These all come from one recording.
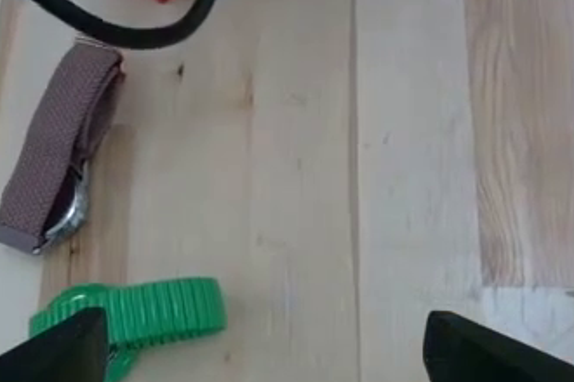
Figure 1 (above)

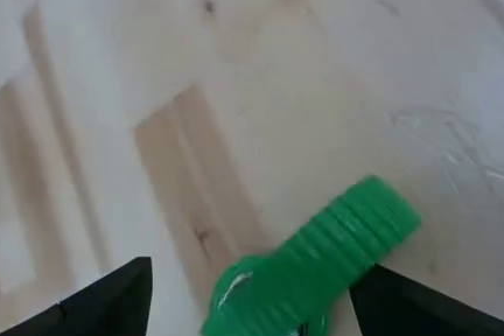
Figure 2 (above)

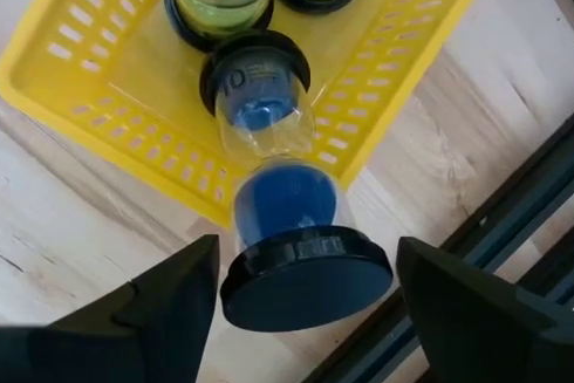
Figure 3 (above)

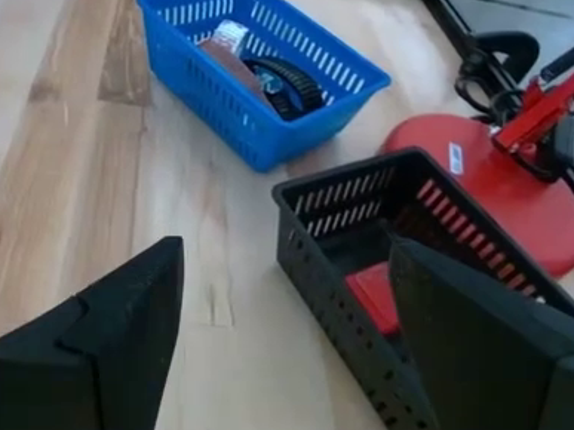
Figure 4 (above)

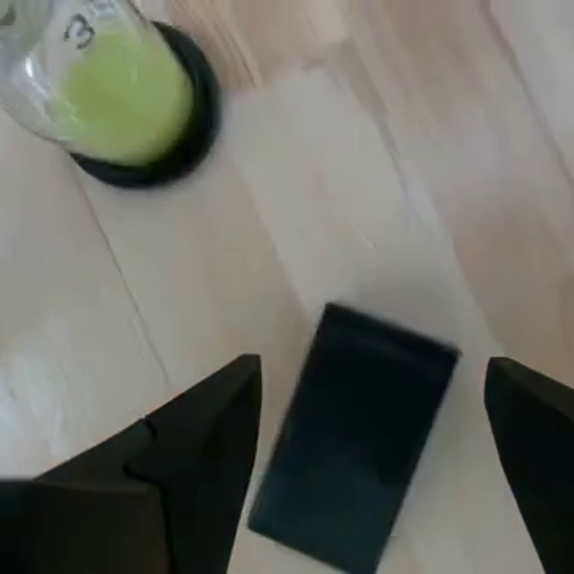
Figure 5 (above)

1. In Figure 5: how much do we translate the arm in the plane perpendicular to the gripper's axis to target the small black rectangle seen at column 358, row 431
0.3 cm left and 2.4 cm down, then it's aligned.
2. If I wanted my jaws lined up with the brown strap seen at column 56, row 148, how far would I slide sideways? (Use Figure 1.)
7.6 cm left, roughly.
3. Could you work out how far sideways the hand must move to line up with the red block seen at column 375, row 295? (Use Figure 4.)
Close to 5.9 cm right.
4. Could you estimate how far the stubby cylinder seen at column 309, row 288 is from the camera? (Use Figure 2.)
Its depth is about 9.4 cm.
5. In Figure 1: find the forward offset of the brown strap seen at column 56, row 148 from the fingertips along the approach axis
13.6 cm forward.
